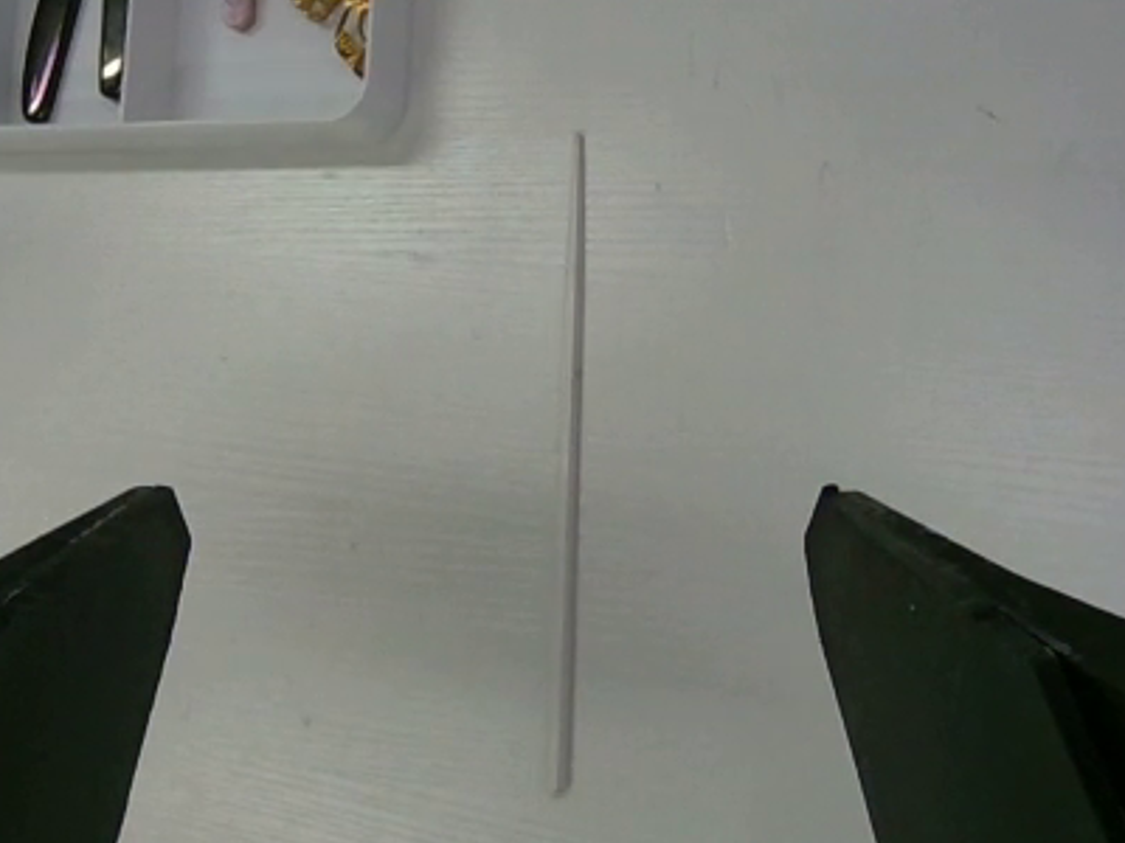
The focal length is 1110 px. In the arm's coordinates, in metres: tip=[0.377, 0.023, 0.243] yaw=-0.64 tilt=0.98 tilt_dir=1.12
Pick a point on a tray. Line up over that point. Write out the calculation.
Tray: at (260, 77)
Spot straight below the gripper: (697, 480)
Error right in the image ~ -0.165 m
Error up in the image ~ 0.159 m
Image right, in the arm's axes = (cos(yaw), sin(yaw)) = (cos(-0.64), sin(-0.64)) = (0.802, -0.597)
Image up, in the arm's axes = (-sin(yaw), cos(yaw)) = (0.597, 0.802)
Move = error right * image right + error up * image up = -0.165 * (0.802, -0.597) + 0.159 * (0.597, 0.802) = (-0.037, 0.226) m
Goal = tip + move = (0.377, 0.023) + (-0.037, 0.226) = (0.340, 0.249) m
Distance to move = sqrt((-0.037)**2 + 0.226**2) = 0.229 m
Lined up already (within 0.02 m)? 0.229 >= 0.02, so no
